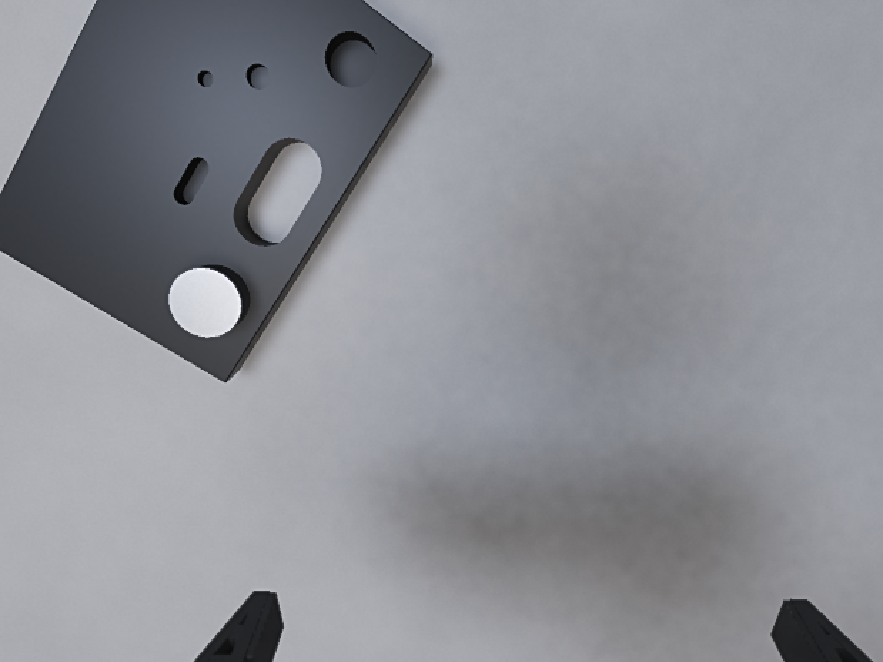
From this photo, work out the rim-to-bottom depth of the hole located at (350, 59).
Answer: 1 cm
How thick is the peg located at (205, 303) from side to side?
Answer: 2 cm
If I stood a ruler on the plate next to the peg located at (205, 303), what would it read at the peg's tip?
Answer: 1 cm
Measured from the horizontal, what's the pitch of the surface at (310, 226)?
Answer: 0°
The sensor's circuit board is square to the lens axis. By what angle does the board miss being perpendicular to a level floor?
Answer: 76°
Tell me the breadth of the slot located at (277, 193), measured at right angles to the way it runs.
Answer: 2 cm
